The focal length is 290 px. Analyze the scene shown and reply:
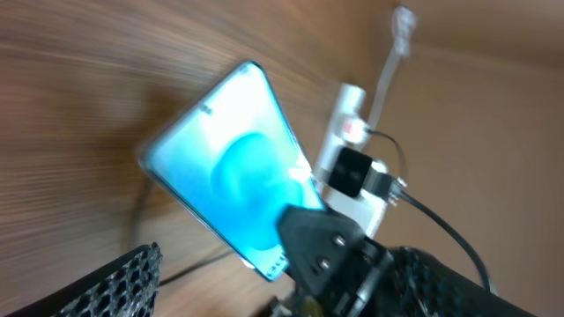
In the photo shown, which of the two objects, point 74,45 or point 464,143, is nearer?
point 74,45

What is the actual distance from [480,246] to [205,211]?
92.1 centimetres

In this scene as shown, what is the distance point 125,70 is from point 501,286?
102.8cm

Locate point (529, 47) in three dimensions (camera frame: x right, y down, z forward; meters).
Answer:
(0.567, -0.256, 0.650)

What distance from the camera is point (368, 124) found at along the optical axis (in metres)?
0.826

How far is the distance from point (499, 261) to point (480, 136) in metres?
0.353

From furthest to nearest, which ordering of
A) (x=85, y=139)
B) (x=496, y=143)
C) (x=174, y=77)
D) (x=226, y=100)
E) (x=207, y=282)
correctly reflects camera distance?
(x=496, y=143), (x=207, y=282), (x=174, y=77), (x=85, y=139), (x=226, y=100)

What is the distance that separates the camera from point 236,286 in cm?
45.8

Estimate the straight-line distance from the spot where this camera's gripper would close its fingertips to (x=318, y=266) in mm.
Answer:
117

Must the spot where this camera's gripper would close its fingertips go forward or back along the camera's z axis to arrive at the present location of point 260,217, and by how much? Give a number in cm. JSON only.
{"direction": "forward", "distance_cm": 7.3}

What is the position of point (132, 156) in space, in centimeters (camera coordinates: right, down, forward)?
(-11.0, -0.2, 21.0)

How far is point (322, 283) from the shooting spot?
0.207 meters

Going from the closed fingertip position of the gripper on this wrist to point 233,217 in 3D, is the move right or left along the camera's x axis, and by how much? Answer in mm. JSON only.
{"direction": "left", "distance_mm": 25}

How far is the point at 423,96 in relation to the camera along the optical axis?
0.841 metres

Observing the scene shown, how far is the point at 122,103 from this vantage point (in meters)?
0.188

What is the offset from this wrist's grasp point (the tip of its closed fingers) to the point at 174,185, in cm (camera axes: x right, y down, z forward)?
(-4.7, -2.2, 3.2)

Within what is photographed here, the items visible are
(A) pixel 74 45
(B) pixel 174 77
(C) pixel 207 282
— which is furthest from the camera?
(C) pixel 207 282

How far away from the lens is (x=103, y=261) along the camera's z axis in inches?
8.70

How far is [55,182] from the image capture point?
17.1 centimetres

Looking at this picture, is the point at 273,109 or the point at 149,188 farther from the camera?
the point at 149,188

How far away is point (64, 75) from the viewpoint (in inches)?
6.10

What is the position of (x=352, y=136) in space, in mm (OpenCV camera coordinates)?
(131, -43, 535)

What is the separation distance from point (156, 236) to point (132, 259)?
20.0 centimetres

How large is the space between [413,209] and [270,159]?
0.836m

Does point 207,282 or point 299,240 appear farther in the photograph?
point 207,282

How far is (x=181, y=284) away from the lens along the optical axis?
322 millimetres

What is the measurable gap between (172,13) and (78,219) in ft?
0.505
